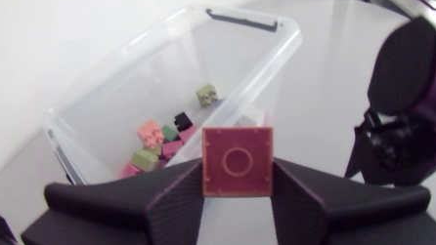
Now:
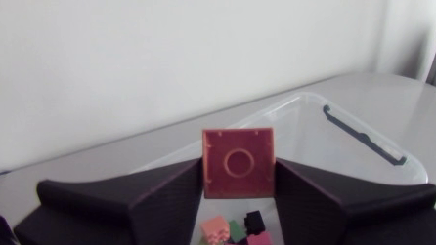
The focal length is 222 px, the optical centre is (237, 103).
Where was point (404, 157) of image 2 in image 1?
[276, 21]
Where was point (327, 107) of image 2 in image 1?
[209, 9]
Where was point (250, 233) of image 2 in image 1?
[181, 130]
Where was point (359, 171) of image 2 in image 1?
[250, 49]
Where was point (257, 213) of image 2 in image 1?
[183, 114]
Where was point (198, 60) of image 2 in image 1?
[113, 17]
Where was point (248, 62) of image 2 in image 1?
[156, 9]
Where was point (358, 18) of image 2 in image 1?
out of view
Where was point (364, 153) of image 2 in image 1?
[247, 33]
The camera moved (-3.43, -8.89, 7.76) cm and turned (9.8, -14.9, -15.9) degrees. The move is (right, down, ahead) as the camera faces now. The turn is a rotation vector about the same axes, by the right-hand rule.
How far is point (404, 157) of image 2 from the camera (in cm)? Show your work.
Same point in image 1: (276, 21)
Lens distortion: too large to triangulate
Depth by eye ≈ 17.7 cm
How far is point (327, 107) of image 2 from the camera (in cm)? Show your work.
Same point in image 1: (209, 9)
Lens distortion: too large to triangulate
Depth by eye ≈ 25.3 cm
